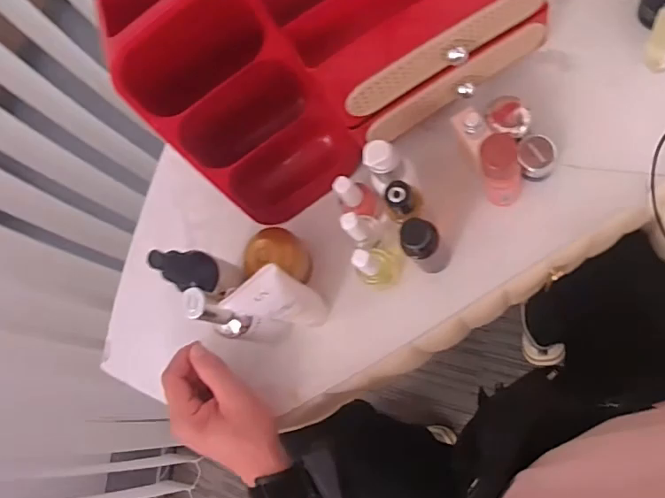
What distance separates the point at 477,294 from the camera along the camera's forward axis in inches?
18.94

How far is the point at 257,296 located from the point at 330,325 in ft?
0.402

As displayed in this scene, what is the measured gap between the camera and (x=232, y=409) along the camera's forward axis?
462 millimetres

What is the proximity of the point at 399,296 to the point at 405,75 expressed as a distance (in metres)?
0.200

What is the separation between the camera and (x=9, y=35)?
668 mm

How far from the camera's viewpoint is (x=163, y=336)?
58.5 centimetres

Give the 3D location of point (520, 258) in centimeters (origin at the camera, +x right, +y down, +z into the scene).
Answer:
(17.0, 1.0, 47.5)

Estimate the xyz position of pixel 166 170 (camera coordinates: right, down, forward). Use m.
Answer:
(-0.189, -0.082, 0.586)

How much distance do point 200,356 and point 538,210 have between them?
13.27 inches

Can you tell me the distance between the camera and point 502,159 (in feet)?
1.356

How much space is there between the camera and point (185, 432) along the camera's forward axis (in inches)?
18.01

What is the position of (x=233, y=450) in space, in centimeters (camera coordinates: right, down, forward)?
(-9.6, 17.8, 46.0)

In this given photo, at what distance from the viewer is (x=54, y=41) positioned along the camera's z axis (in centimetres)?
68.1

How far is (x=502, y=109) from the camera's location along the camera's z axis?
47.0 centimetres

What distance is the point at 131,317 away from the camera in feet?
1.914
